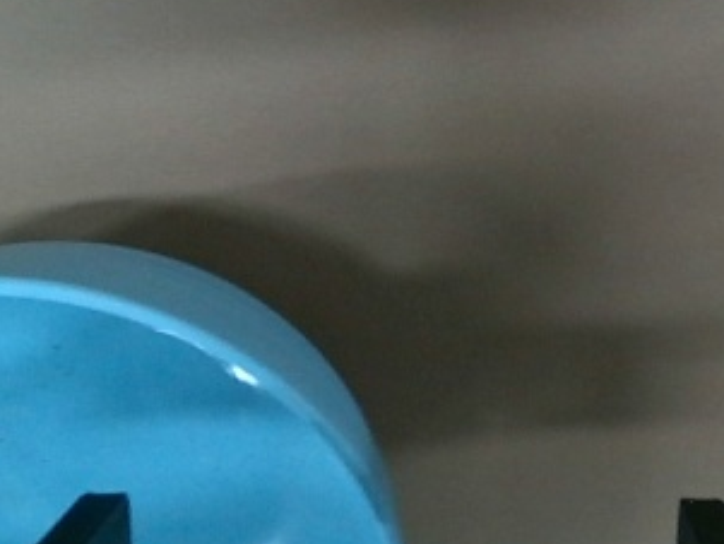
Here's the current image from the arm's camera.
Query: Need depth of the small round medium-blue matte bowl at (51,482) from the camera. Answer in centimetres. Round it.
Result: ~23 centimetres.
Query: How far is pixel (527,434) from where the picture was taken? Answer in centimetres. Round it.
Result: ~23 centimetres.
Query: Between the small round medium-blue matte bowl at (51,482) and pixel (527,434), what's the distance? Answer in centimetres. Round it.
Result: ~11 centimetres.
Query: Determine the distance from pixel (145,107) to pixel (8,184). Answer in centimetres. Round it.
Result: ~4 centimetres.
